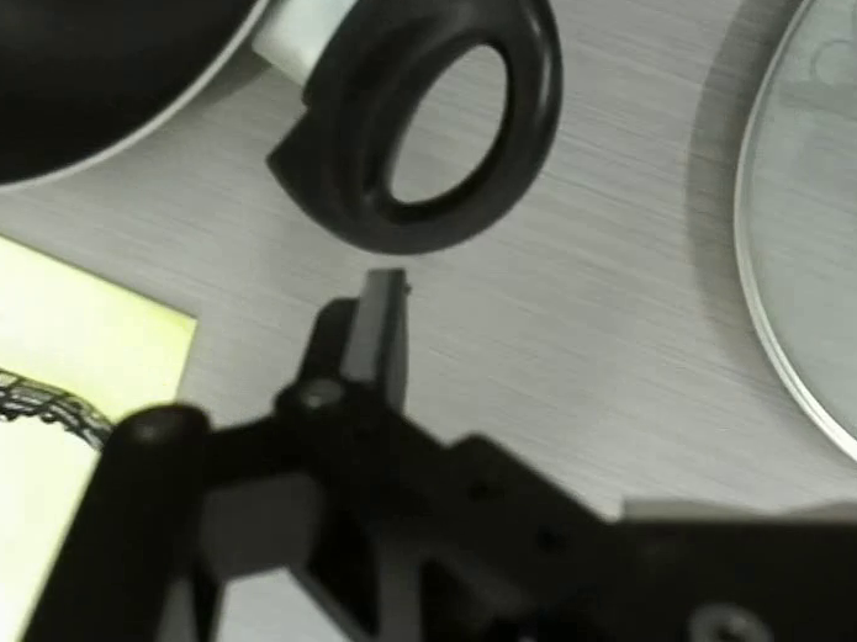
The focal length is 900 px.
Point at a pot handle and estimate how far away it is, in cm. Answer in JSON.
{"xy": [454, 3], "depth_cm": 19.6}
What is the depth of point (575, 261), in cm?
32.8
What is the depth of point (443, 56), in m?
0.200
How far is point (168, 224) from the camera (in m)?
0.359
